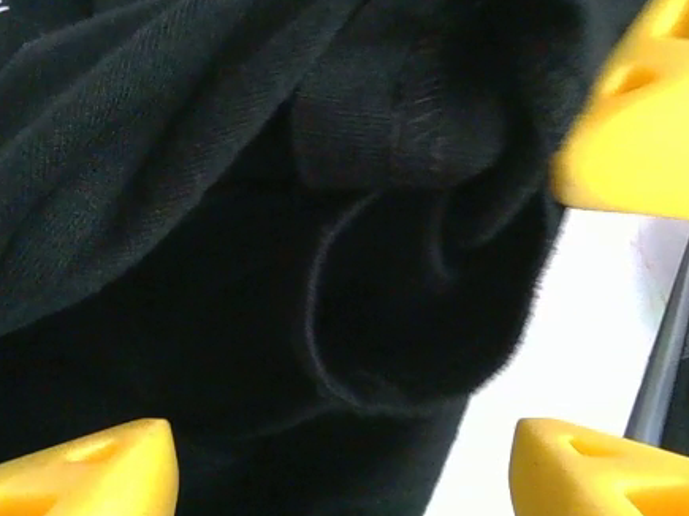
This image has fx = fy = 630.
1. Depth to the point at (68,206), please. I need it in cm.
Approx. 8.1 centimetres
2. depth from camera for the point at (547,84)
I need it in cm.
Approx. 7.7 centimetres
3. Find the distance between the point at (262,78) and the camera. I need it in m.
Approx. 0.079 metres
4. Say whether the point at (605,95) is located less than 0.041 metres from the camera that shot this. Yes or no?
No
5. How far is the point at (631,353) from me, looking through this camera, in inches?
Approx. 15.4 inches
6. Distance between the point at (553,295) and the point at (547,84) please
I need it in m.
Approx. 0.330 metres
